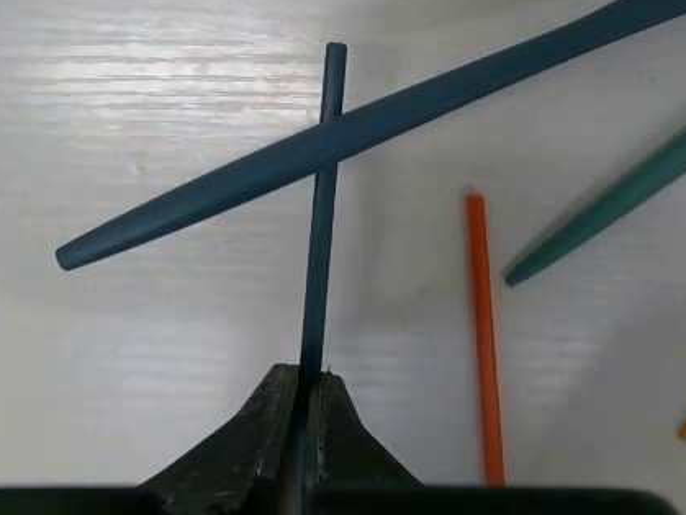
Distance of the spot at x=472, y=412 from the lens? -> 0.178 m.
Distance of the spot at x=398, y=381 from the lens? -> 0.177 m.
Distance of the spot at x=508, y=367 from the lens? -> 0.173 m.
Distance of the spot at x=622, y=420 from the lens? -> 0.176 m.
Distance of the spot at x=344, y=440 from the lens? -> 0.096 m.
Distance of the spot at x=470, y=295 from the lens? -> 0.168 m.
